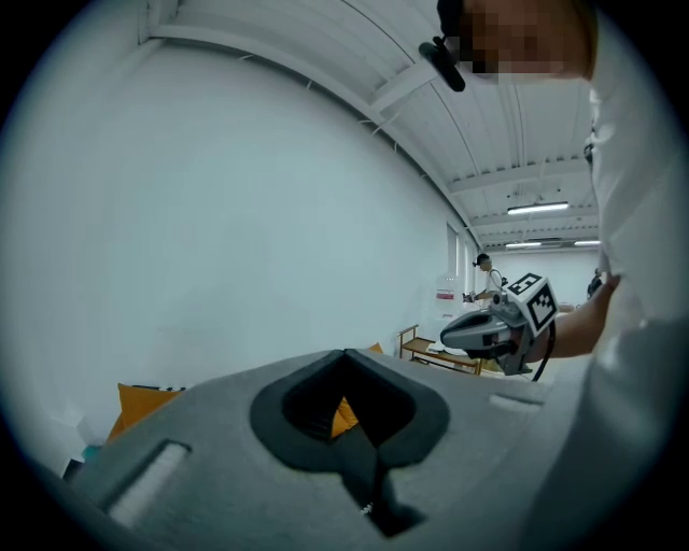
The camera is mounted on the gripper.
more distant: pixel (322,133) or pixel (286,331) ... Pixel (322,133)
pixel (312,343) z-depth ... 93.9cm
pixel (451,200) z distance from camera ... 249.3cm
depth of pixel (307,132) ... 92.2cm
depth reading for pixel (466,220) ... 321.4cm
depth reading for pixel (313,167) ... 96.9cm
